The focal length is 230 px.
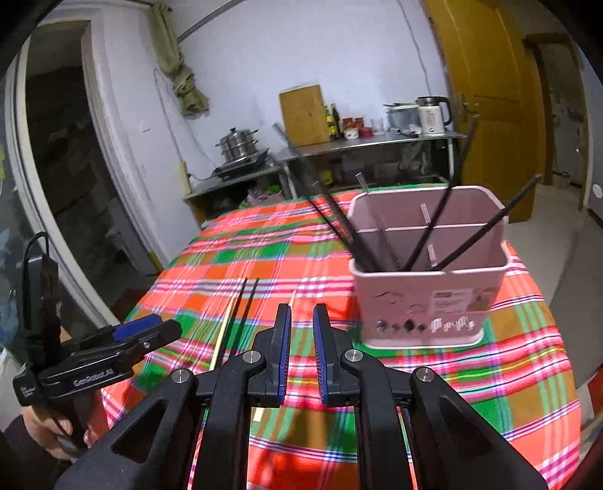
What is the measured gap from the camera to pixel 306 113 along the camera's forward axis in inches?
55.51

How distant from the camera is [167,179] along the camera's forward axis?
4.198ft

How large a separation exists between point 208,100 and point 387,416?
2.02 m

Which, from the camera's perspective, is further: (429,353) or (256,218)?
(256,218)

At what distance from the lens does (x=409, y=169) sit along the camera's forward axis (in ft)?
4.64

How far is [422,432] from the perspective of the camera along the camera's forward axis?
46mm

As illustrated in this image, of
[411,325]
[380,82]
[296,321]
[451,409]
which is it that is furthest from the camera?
[380,82]

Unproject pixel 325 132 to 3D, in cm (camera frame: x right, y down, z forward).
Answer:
(18.2, -83.0, 144.3)

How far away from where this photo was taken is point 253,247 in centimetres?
48.5

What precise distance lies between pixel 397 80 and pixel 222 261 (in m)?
1.66

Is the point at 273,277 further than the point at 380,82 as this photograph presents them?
No

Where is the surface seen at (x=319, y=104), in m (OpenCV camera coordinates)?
(0.140, -1.017, 1.355)

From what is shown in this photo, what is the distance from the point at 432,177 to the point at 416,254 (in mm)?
1558

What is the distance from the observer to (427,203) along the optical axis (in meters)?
0.21

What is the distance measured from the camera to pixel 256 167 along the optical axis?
1.37 m

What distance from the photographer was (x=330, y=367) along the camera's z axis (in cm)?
7.6

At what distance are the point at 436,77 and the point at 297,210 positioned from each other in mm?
1609

